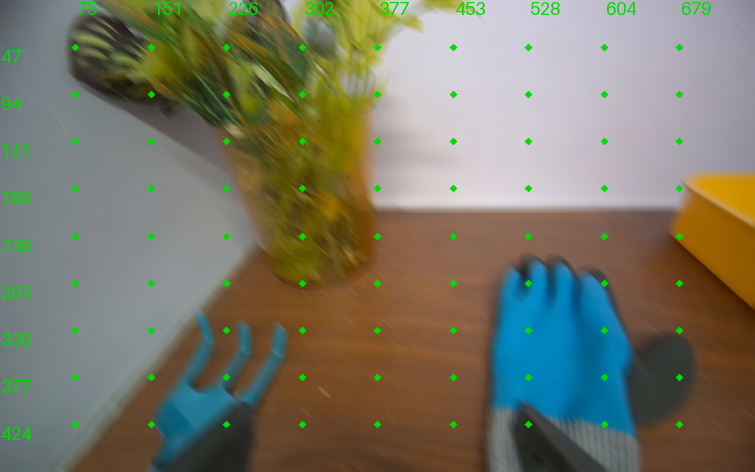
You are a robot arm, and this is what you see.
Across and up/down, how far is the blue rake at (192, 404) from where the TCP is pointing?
Left: 0.146 m and down: 0.105 m

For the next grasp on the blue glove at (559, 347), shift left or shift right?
Right

